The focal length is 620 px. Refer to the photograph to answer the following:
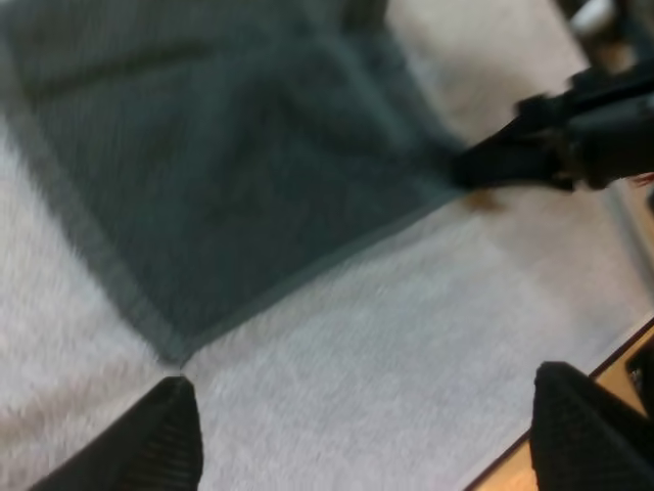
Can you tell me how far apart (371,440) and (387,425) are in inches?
0.55

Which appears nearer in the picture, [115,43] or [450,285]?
[115,43]

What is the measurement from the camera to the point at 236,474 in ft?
0.93

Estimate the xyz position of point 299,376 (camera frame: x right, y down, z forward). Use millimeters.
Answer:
(-20, 61, 314)

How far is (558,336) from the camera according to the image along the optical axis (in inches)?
17.23

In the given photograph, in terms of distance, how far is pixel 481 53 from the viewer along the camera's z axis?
1.564ft

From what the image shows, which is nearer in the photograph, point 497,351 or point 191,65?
point 191,65

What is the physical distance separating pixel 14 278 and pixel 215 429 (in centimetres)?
10.6

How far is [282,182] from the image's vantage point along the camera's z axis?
1.114 ft

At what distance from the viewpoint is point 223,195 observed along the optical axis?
317 mm

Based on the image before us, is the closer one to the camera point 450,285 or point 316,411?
point 316,411

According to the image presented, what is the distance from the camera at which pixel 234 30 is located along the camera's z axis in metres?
0.34

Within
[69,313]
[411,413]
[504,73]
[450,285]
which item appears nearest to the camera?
[69,313]

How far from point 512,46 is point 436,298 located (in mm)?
241

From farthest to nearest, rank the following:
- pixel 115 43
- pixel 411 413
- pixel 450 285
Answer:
pixel 450 285
pixel 411 413
pixel 115 43

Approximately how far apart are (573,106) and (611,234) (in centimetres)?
20.0

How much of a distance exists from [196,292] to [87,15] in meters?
0.15

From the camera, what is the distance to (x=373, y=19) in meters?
0.41

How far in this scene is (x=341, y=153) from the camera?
14.49 inches

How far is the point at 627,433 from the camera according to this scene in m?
0.08

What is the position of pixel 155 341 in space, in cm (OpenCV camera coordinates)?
(-8.2, 3.8, 27.8)

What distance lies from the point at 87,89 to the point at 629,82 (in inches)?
10.60

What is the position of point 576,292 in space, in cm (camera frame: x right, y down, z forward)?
(17.4, 2.6, 46.2)
